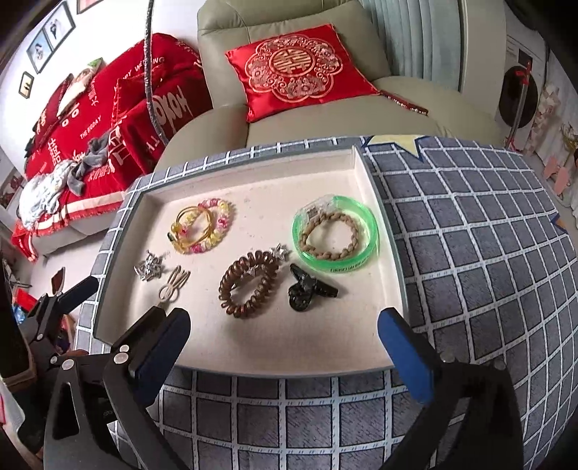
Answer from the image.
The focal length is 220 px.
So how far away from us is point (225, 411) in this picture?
About 5.5 inches

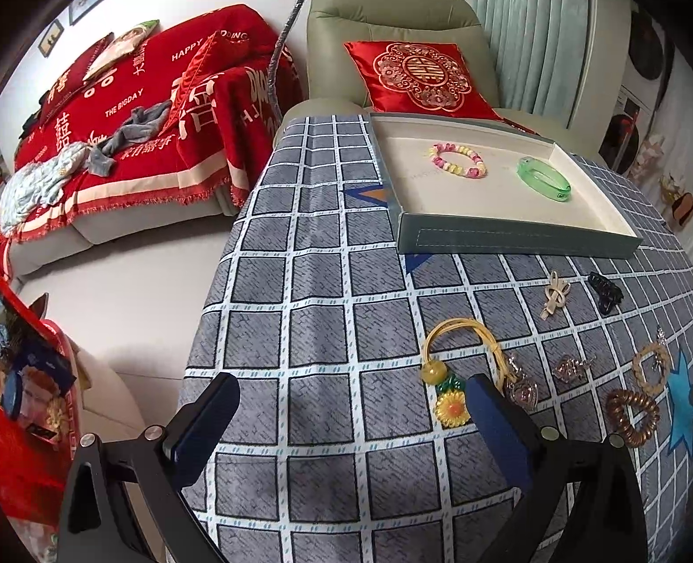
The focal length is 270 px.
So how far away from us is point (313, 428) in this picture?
About 4.7 inches

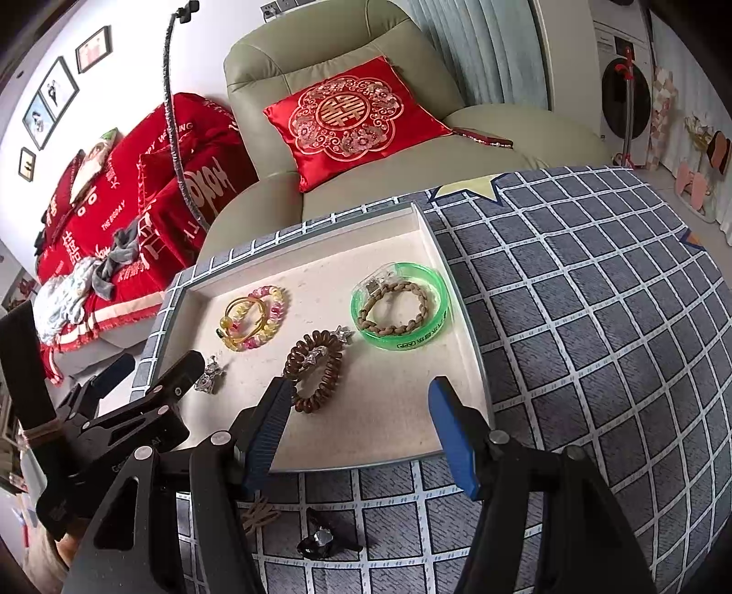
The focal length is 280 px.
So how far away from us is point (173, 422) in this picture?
About 4.4 inches

